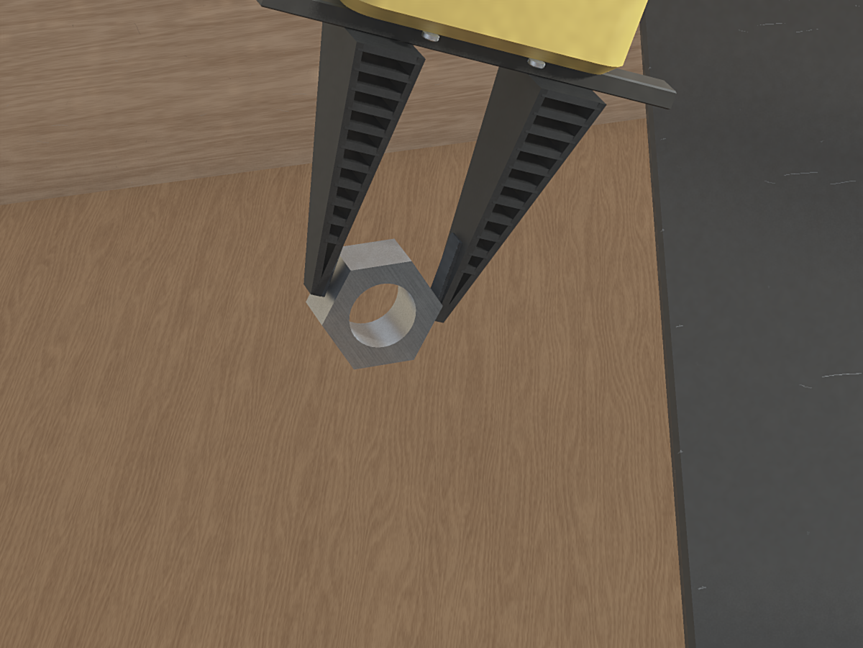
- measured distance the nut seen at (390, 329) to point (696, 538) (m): 0.11
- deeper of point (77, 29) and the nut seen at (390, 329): point (77, 29)
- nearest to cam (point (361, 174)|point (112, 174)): point (361, 174)
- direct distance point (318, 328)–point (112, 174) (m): 0.47
